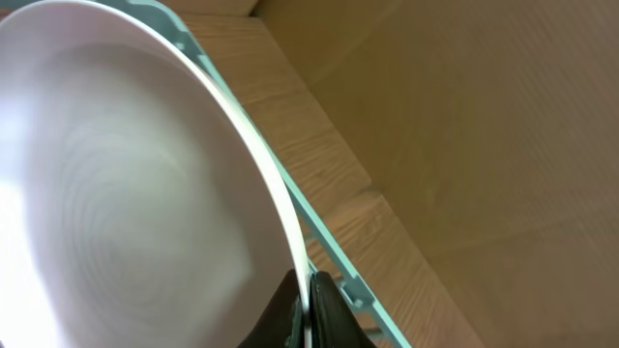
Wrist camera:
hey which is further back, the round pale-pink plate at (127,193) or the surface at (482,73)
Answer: The surface at (482,73).
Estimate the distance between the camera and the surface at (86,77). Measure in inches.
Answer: ~5.0 in.
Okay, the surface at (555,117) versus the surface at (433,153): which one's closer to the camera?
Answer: The surface at (555,117).
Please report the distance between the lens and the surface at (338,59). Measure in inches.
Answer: ~19.7 in.
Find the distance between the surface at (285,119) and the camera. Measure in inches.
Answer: ~18.7 in.
